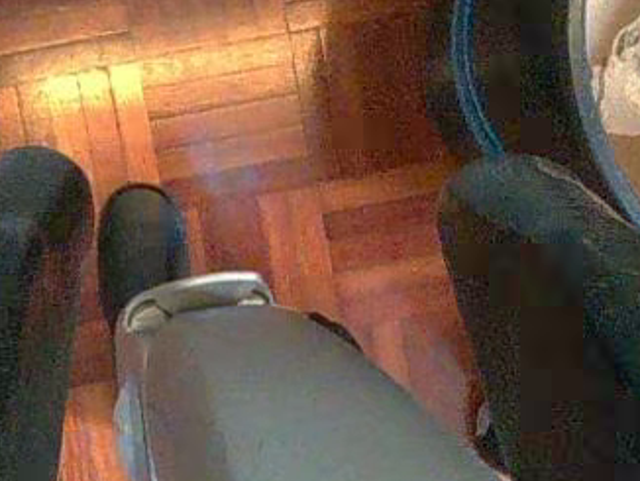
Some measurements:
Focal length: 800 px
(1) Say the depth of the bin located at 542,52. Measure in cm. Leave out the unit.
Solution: 41.1
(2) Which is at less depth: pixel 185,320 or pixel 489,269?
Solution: pixel 489,269
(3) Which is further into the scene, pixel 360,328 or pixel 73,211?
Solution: pixel 360,328
